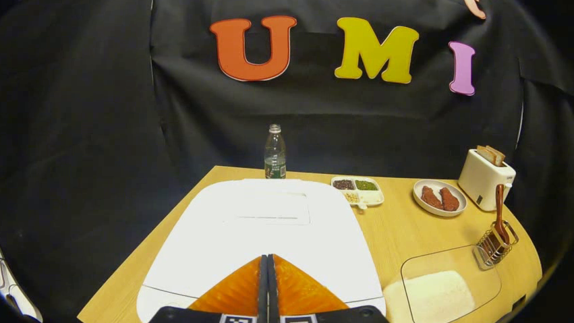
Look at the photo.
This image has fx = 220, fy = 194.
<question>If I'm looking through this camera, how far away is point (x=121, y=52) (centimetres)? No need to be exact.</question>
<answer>51 centimeters.</answer>
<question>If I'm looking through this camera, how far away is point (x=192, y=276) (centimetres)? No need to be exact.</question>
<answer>15 centimeters.</answer>
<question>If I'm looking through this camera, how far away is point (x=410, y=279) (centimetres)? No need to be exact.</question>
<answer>29 centimeters.</answer>
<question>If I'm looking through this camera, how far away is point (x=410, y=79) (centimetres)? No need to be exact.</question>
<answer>68 centimeters.</answer>
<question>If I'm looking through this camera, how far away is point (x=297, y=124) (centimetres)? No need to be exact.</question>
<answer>80 centimeters.</answer>
